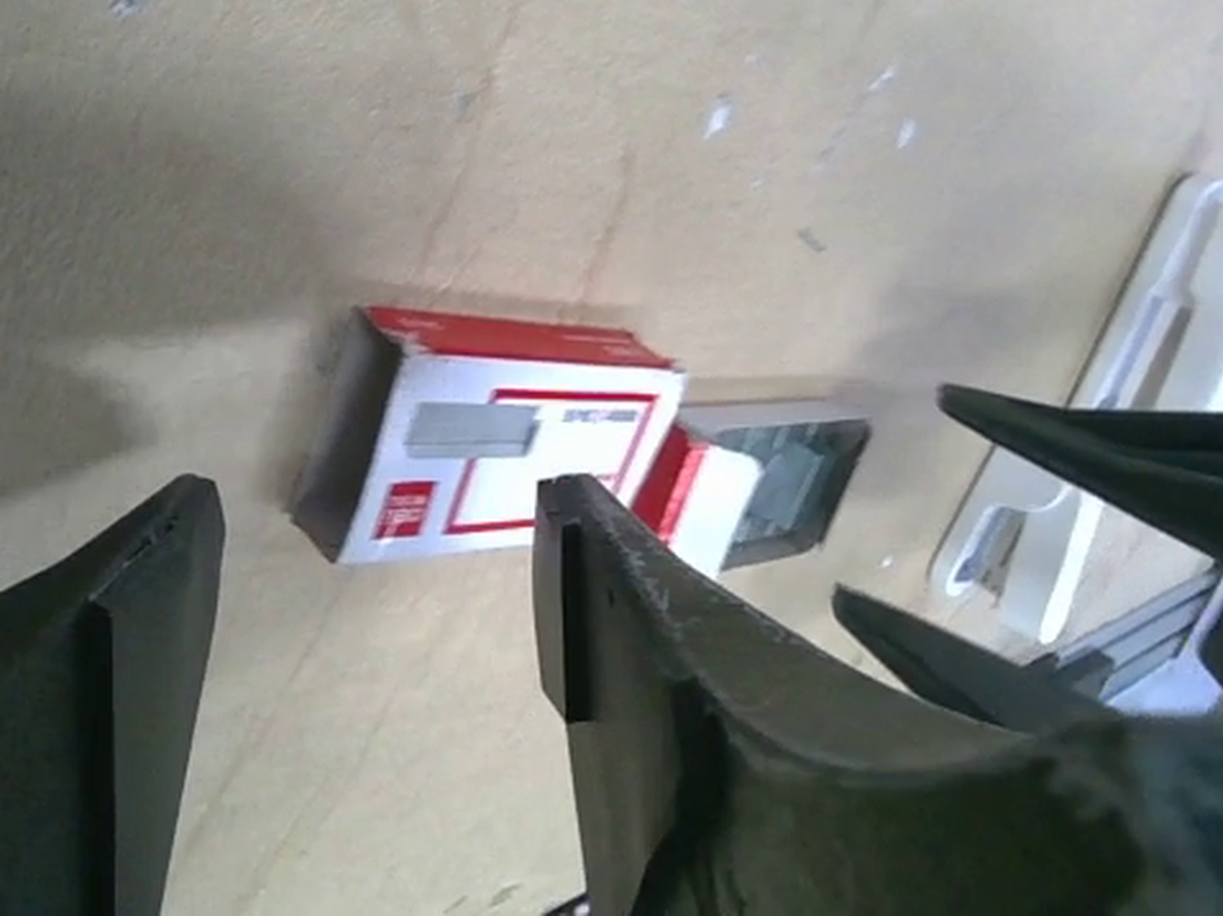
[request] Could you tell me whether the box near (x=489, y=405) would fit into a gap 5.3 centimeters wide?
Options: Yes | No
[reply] Yes
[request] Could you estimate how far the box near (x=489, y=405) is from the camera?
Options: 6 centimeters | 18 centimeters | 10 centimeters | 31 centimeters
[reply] 18 centimeters
